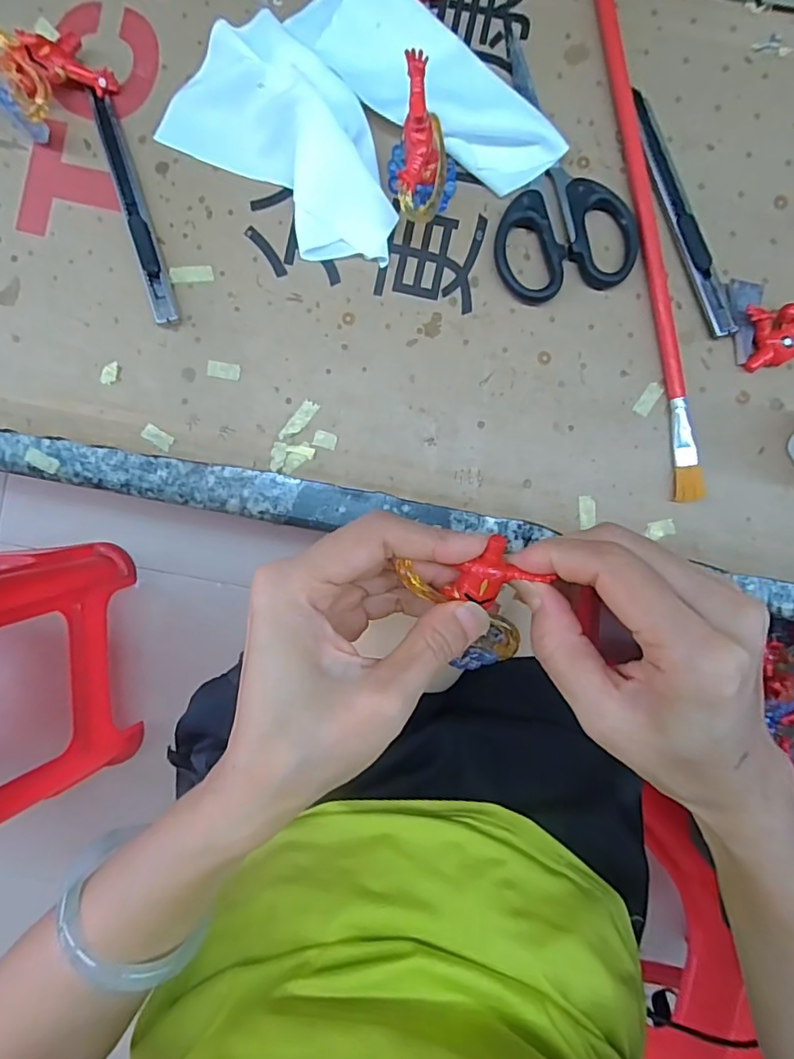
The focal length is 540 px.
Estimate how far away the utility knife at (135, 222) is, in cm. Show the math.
Edge pixels: (101, 96), (170, 325)
Actual size parallel to the image plane ~ 11.5 cm
Size in pixels = sqrt((170 - 101)**2 + (325 - 96)**2) = 239 px
Depth = focal length * actual size / size in pixels = 540 * 11.5 / 239 = 26.0 cm
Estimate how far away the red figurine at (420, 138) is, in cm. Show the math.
Edge pixels: (423, 52), (423, 224)
Actual size parallel to the image plane ~ 7.8 cm
Size in pixels = 224 - 52 = 172 px
Depth = focal length * actual size / size in pixels = 540 * 7.8 / 172 = 24.5 cm
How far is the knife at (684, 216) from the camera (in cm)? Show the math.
Edge pixels: (634, 89), (730, 337)
Actual size parallel to the image plane ~ 13.1 cm
Size in pixels = sqrt((730 - 634)**2 + (337 - 89)**2) = 266 px
Depth = focal length * actual size / size in pixels = 540 * 13.1 / 266 = 26.6 cm
